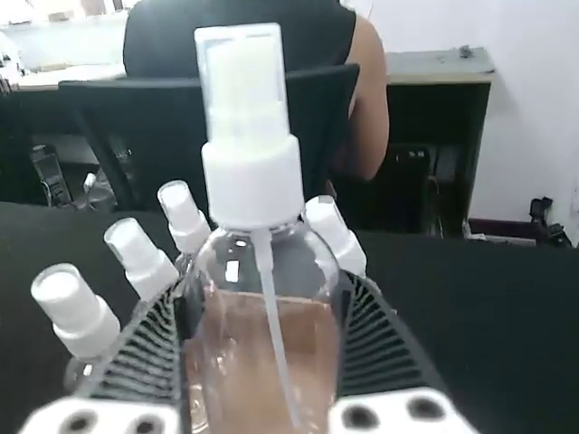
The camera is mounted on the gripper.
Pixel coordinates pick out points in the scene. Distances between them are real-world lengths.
Distance, the spot at (434, 108) to the spot at (542, 50)? Tell me briefly. About 0.42 meters apart.
From where this photo was taken, how far away is the spot at (542, 50)? Tell me briefly. 1.49 meters or so.
How far away does the spot at (541, 354) sit from the point where this was shot? Tell me briefly. The depth is 0.28 meters.
